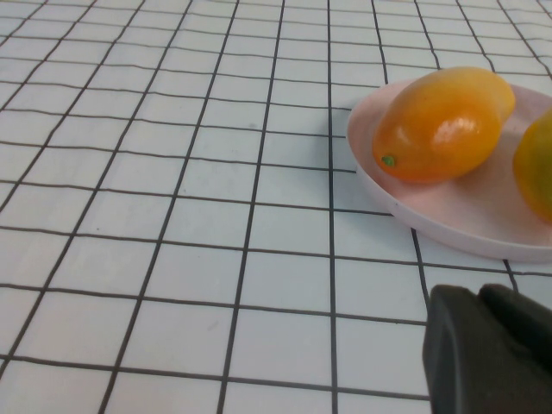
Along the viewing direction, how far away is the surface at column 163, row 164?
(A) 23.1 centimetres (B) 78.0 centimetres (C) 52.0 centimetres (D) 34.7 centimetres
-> (D)
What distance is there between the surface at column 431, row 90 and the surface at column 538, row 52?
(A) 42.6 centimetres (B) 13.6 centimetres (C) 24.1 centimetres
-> (C)
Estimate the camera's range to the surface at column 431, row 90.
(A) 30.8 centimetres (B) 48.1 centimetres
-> (A)
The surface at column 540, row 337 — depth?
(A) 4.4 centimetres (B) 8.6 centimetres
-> (B)
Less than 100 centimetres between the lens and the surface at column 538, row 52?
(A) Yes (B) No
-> (A)
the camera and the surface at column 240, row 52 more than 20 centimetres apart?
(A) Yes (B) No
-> (A)
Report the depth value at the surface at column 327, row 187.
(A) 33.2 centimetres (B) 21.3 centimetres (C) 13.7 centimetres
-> (A)
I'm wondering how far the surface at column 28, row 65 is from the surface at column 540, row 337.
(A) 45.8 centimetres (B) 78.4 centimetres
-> (A)
